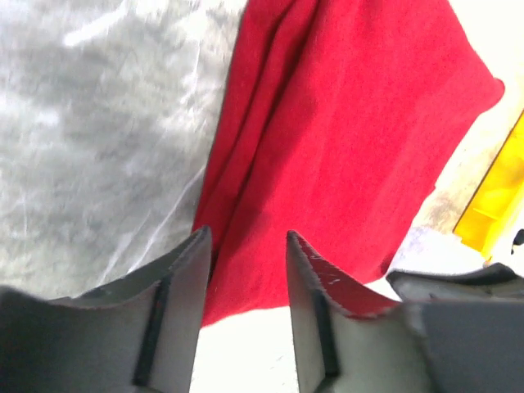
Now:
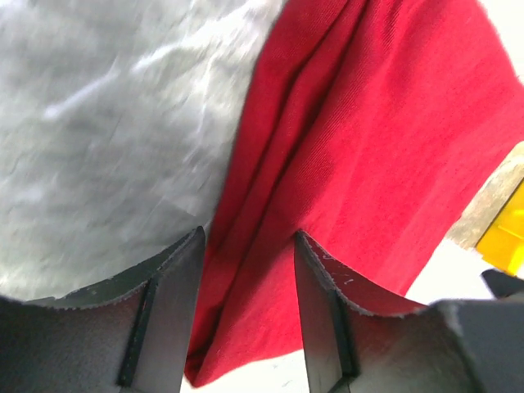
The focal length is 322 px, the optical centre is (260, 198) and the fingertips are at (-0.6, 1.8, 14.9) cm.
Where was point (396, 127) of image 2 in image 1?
[366, 81]
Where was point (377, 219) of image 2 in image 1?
[356, 176]
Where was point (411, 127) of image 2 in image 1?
[380, 82]
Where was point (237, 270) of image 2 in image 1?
[230, 215]
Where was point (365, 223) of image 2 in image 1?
[345, 178]
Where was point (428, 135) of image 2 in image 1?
[396, 92]
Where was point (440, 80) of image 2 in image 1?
[401, 37]
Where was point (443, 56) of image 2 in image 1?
[401, 12]
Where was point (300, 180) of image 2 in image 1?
[284, 128]
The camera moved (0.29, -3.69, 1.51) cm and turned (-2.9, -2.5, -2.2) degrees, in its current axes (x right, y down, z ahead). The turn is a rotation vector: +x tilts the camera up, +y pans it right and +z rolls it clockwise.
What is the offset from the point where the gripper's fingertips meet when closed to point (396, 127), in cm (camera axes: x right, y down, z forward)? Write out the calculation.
Same point in image 1: (366, 81)
Lens distortion: small
With the camera's turn undone = (366, 81) rotated by (2.9, 2.5, 2.2) degrees = (389, 65)
Disparity in y = 65 - 127 = -62 px
Pixels from centre = 65 - 198 = -133 px
Depth = (focal length * move down - pixels from centre * move ahead) / disparity = (322 * (-3.69) - (-133) * 1.51) / (-62) = (-1188.18 - (-200.83)) / (-62) = -987.35 / (-62) = 15.9 cm
Right of the camera = (x - centre x) * depth / focal length = (396 - 260) * 15.9 / 322 = 6.7 cm
Down from the camera = (y - centre y) * depth / focal length = (127 - 198) * 15.9 / 322 = -3.5 cm
From the fingertips = (right, down, depth) - fingertips = (6.7, -3.5, 15.9) - (-0.6, 1.8, 14.9) = (7.3, -5.3, 1.0) cm
Between the fingers? no
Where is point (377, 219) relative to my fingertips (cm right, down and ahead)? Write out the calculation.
Same point in image 1: (356, 176)
Lens distortion: small
With the camera's turn undone = (356, 176) rotated by (2.9, 2.5, 2.2) degrees = (373, 163)
Disparity in y = 163 - 219 = -56 px
Pixels from centre = 163 - 198 = -35 px
Depth = (focal length * move down - pixels from centre * move ahead) / disparity = (322 * (-3.69) - (-35) * 1.51) / (-56) = (-1188.18 - (-52.85)) / (-56) = -1135.33 / (-56) = 20.3 cm
Right of the camera = (x - centre x) * depth / focal length = (377 - 260) * 20.3 / 322 = 7.4 cm
Down from the camera = (y - centre y) * depth / focal length = (219 - 198) * 20.3 / 322 = 1.3 cm
From the fingertips = (right, down, depth) - fingertips = (7.4, 1.3, 20.3) - (-0.6, 1.8, 14.9) = (8.0, -0.5, 5.4) cm
Between the fingers? no
